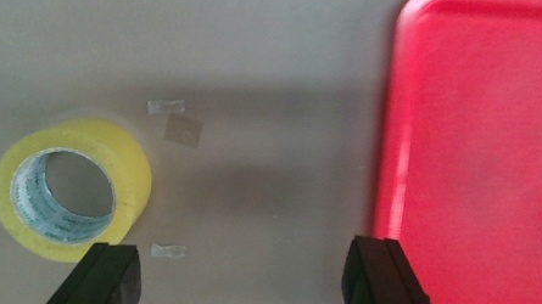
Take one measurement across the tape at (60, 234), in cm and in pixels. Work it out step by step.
Real span ≈ 12.1 cm
Edges: (0, 220), (145, 158)
Apparent span = √((145 - 0)² + (220 - 158)²) = 158 px
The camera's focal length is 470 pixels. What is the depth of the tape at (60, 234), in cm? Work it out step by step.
Depth = focal length · real span / apparent span = 470 · 12.1 / 158 = 36.0 cm
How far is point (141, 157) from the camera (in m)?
0.40
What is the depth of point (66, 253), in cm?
36.9
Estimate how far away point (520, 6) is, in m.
0.37
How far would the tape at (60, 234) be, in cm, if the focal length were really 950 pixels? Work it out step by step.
Depth = focal length · real span / apparent span = 950 · 12.1 / 158 = 72.8 cm
